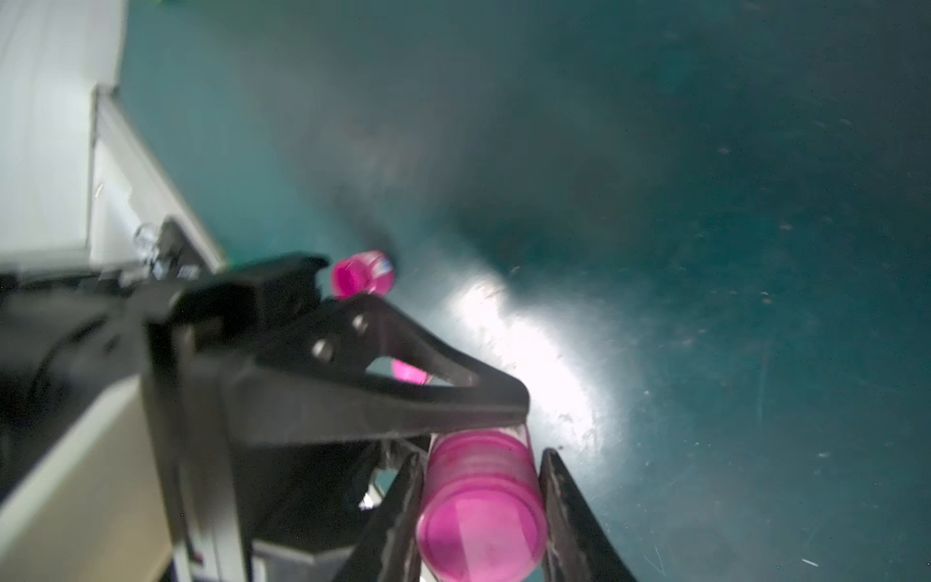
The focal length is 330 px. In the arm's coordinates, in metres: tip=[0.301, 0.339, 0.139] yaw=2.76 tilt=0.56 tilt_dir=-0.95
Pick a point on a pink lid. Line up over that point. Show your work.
Pink lid: at (479, 519)
Spot straight below the gripper: (476, 470)
Error right in the picture: about 0.009 m
Error up in the picture: about 0.001 m
Picture right, in the arm's axes = (cos(yaw), sin(yaw)) = (cos(2.76), sin(2.76)) = (-0.928, 0.372)
Picture up, in the arm's axes = (-sin(yaw), cos(yaw)) = (-0.372, -0.928)
Move = error right * picture right + error up * picture up = 0.009 * (-0.928, 0.372) + 0.001 * (-0.372, -0.928) = (-0.009, 0.002) m
Target = tip + move = (0.301, 0.339) + (-0.009, 0.002) = (0.292, 0.341) m
Distance to move = sqrt((-0.009)^2 + 0.002^2) = 0.009 m
Already lined up (within 0.02 m)? 0.009 < 0.02, so yes
